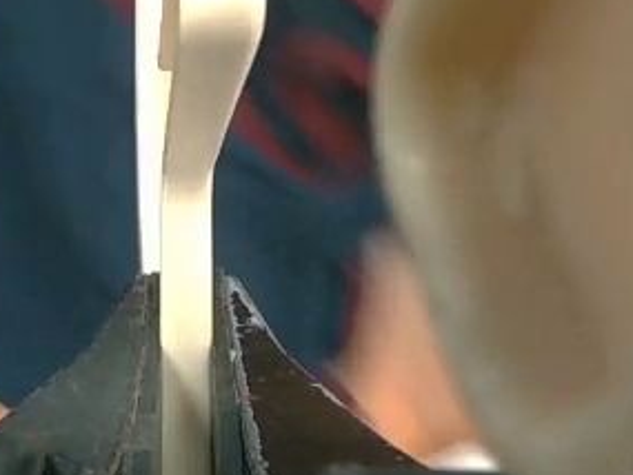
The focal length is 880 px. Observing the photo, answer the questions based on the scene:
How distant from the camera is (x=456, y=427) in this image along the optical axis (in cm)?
45.3

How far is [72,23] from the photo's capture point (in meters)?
0.347

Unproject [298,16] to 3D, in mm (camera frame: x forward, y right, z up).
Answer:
(380, -8, 97)

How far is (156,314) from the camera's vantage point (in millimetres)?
116

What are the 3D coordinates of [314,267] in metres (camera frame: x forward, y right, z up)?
(0.380, -0.002, -0.012)

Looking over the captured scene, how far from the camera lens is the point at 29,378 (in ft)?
1.290

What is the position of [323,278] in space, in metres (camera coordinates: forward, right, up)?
(0.383, 0.002, -0.017)

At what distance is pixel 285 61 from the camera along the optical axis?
1.248 feet

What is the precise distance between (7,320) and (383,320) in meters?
0.182

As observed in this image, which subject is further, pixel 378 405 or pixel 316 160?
pixel 378 405

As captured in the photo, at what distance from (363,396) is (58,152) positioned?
0.645ft

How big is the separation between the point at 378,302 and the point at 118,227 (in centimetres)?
14.6

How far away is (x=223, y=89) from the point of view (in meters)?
0.097

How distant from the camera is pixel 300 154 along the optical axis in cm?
39.3

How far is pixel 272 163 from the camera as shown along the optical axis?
375 mm

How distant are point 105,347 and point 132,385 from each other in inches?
0.51

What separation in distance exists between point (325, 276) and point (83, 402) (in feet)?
0.980

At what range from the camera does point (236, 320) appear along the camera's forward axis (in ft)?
0.376
